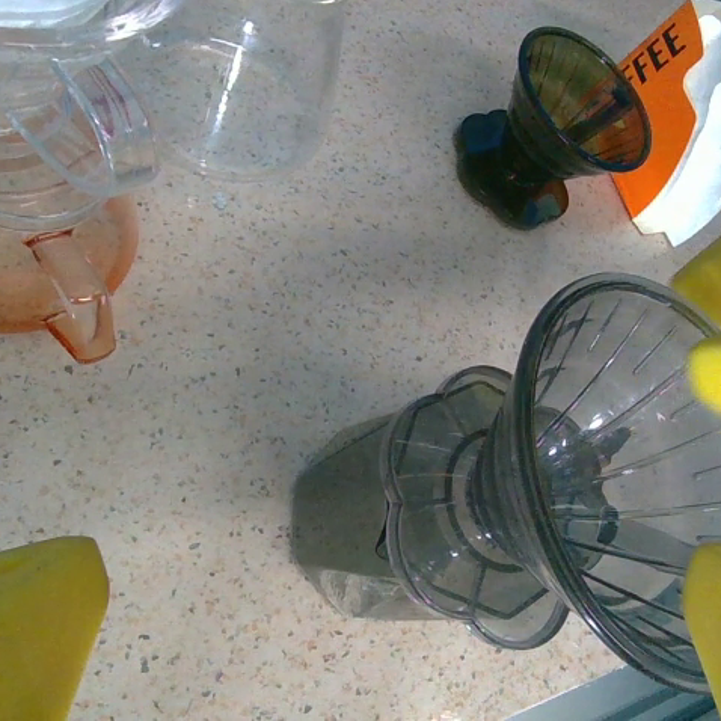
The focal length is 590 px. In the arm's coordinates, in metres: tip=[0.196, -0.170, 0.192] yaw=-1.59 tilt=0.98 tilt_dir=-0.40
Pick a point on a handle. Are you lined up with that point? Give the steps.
Handle: pixel (76, 306)
Where the gripper would land if lowered straight down: (181, 594)
Offset right in the image ≈ -0.058 m
Offset up in the image ≈ 0.085 m
Image right, in the arm's axes = (cos(yaw), sin(yaw)) = (cos(-1.59), sin(-1.59)) = (-0.019, -1.000)
Image up, in the arm's axes = (-sin(yaw), cos(yaw)) = (1.000, -0.019)
Move = offset right × image right + offset up × image up = -0.058 × (-0.019, -1.000) + 0.085 × (1.000, -0.019) = (0.086, 0.056) m
New position = tip + move = (0.196, -0.170) + (0.086, 0.056) = (0.282, -0.114) m
Length of the move = √(0.086² + 0.056²) = 0.103 m
Lined up (within 0.02 m)? 0.103 ≥ 0.02, so no
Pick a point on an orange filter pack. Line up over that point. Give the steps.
Orange filter pack: pixel (679, 110)
Where the gripper would land if lowered straight down: (181, 594)
Offset right in the image ≈ 0.290 m
Offset up in the image ≈ 0.329 m
Image right, in the arm's axes = (cos(yaw), sin(yaw)) = (cos(-1.59), sin(-1.59)) = (-0.019, -1.000)
Image up, in the arm's axes = (-sin(yaw), cos(yaw)) = (1.000, -0.019)
Move = offset right × image right + offset up × image up = 0.290 × (-0.019, -1.000) + 0.329 × (1.000, -0.019) = (0.323, -0.296) m
New position = tip + move = (0.196, -0.170) + (0.323, -0.296) = (0.519, -0.466) m
Length of the move = √(0.323² + (-0.296)²) = 0.438 m
Lined up before moving (within 0.02 m)? 0.438 ≥ 0.02, so no
